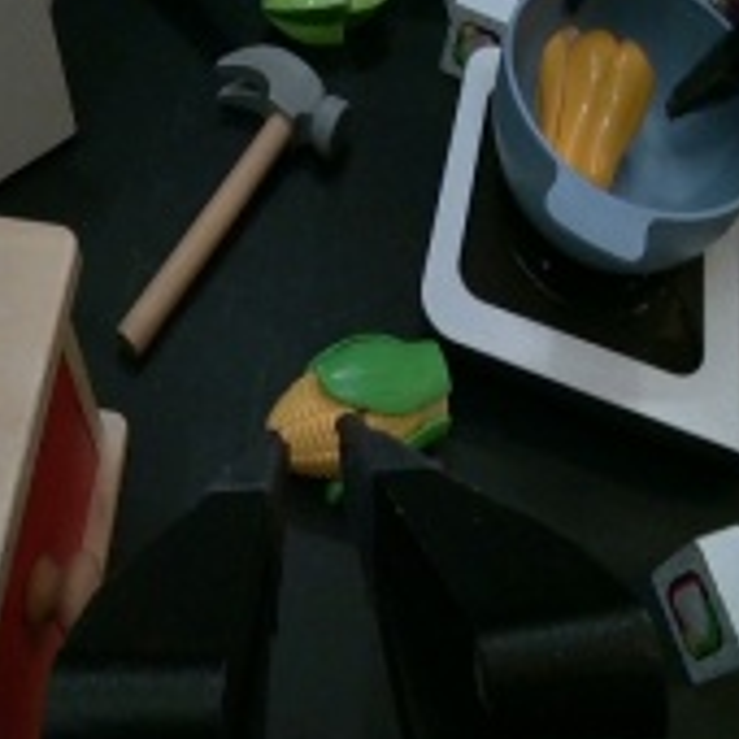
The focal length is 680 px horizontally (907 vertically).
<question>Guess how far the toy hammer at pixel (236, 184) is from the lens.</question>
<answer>313 mm</answer>
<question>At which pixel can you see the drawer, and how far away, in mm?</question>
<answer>(28, 623), 191 mm</answer>
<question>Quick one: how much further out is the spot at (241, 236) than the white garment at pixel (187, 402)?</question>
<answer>Not visible</answer>
